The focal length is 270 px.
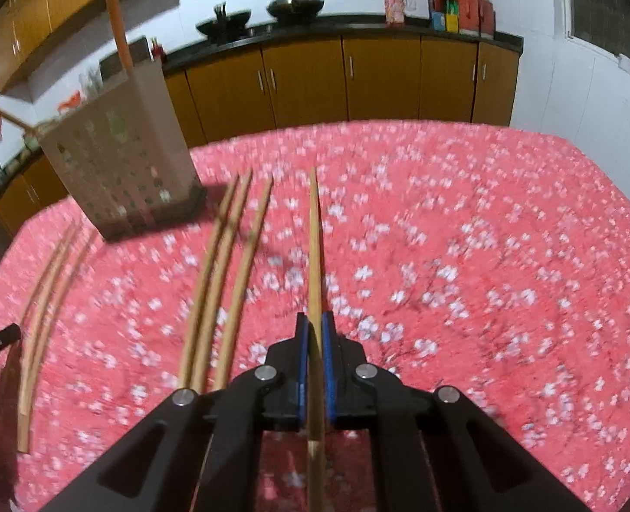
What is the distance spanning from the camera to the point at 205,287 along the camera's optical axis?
0.170 metres

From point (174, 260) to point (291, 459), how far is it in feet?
0.544

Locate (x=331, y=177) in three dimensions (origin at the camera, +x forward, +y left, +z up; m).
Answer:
(0.242, -0.016, 0.073)

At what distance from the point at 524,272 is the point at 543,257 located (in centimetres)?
3.2

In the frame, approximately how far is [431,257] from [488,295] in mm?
47

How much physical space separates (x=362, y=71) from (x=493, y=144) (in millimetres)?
1110

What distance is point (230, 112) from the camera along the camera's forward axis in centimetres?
115.7

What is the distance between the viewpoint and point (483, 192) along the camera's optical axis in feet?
0.691

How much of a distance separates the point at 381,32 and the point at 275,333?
1412mm

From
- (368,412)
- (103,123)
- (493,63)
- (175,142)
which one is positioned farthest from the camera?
(493,63)

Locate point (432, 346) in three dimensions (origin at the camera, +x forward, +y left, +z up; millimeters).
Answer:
(127, -63, -48)

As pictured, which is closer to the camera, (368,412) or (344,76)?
(368,412)

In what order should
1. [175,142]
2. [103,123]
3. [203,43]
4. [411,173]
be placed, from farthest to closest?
[203,43] > [411,173] > [175,142] > [103,123]

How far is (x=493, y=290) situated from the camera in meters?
0.142

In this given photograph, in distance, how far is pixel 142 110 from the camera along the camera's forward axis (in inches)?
5.52

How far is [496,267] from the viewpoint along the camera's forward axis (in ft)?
0.504

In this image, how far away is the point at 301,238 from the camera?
0.192 metres

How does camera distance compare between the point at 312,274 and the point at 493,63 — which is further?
the point at 493,63

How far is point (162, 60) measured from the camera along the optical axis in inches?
46.14

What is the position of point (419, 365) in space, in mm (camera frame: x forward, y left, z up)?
(121, -54, -56)

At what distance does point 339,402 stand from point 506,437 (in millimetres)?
50

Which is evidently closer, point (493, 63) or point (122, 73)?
point (122, 73)

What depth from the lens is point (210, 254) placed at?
0.189m
